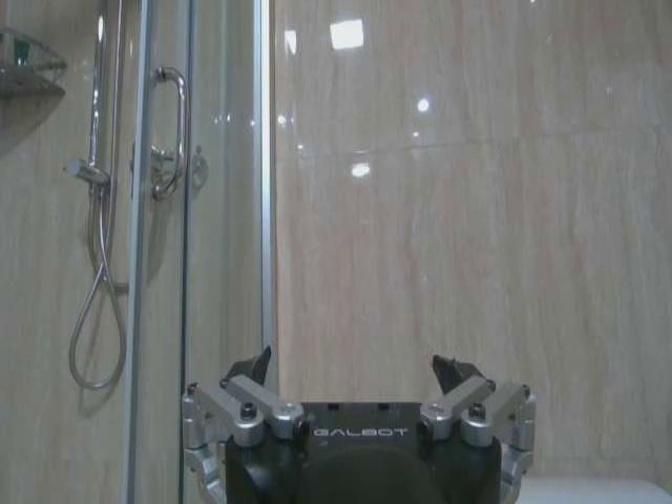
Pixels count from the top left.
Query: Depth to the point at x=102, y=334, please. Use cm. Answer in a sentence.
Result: Judging by eye, the point at x=102, y=334 is 87.8 cm from the camera.
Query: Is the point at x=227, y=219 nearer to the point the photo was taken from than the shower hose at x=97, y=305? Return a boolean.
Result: true
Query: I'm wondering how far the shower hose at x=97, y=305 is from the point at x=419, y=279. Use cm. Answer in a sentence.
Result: The vector from the point at x=419, y=279 to the shower hose at x=97, y=305 has a length of 83.1 cm.
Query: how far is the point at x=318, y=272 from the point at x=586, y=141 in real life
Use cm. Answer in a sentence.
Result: The actual distance between the point at x=586, y=141 and the point at x=318, y=272 is close to 72.3 cm.
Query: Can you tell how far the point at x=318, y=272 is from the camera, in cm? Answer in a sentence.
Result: Seen from the camera, the point at x=318, y=272 lies at a depth of 89.8 cm.
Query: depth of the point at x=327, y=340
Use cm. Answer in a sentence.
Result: From the viewpoint of this photo, the point at x=327, y=340 is 86.4 cm away.
